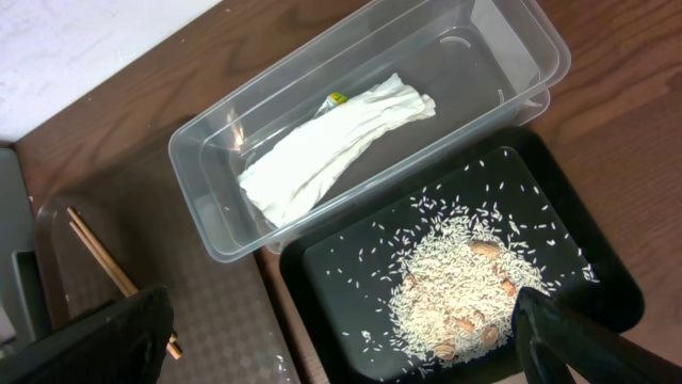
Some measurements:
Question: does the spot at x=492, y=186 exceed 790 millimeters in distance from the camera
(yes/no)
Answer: No

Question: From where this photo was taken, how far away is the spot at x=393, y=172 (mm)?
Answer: Approximately 277 millimeters

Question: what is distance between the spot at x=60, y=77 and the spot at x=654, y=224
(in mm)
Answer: Approximately 676 millimeters

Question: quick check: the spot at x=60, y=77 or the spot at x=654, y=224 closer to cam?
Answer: The spot at x=654, y=224

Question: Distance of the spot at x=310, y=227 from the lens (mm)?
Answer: Approximately 355 millimeters

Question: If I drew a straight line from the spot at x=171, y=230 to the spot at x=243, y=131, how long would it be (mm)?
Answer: Approximately 169 millimeters

